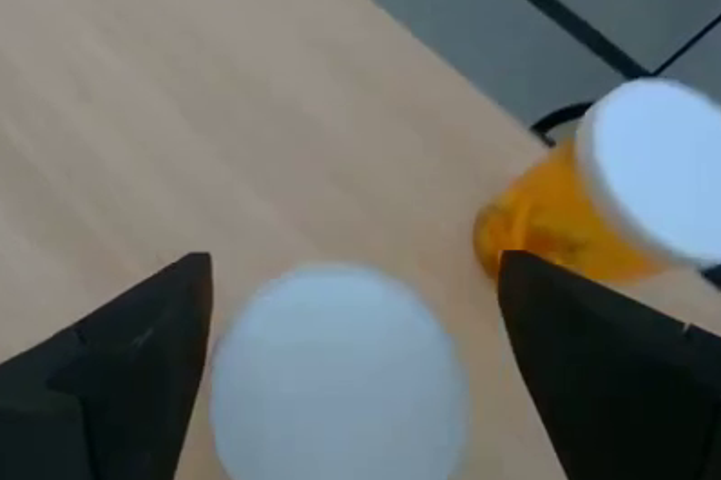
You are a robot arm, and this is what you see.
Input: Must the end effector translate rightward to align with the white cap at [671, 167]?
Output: Yep.
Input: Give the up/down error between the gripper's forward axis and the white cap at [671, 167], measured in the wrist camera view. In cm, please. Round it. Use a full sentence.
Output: In the wrist view, the vertical jog that puts the tool tip in line with the white cap at [671, 167] is 1 centimetre up.
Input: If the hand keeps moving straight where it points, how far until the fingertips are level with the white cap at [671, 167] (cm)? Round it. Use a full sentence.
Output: The forward distance from the fingertips along the gripper's axis to the white cap at [671, 167] is 3 centimetres.
